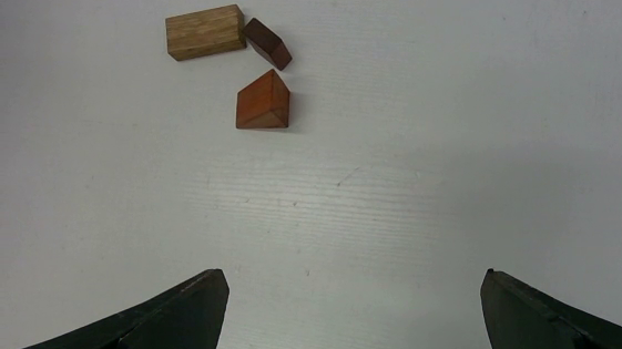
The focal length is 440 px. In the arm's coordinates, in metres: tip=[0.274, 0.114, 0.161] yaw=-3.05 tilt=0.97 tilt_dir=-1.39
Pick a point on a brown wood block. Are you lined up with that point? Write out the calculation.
Brown wood block: at (213, 31)
Where the gripper would land if lowered vertically: (382, 273)
Gap right in the picture ≈ -0.126 m
Gap up in the picture ≈ 0.182 m
Picture right, in the arm's axes = (cos(yaw), sin(yaw)) = (cos(-3.05), sin(-3.05)) = (-0.996, -0.091)
Picture up, in the arm's axes = (-sin(yaw), cos(yaw)) = (0.091, -0.996)
Move = gap right × picture right + gap up × picture up = -0.126 × (-0.996, -0.091) + 0.182 × (0.091, -0.996) = (0.142, -0.170) m
Target = tip + move = (0.274, 0.114) + (0.142, -0.170) = (0.416, -0.056) m
Length of the move = √(0.142² + (-0.170)²) = 0.222 m
Lined up (within 0.02 m)? 0.222 ≥ 0.02, so no
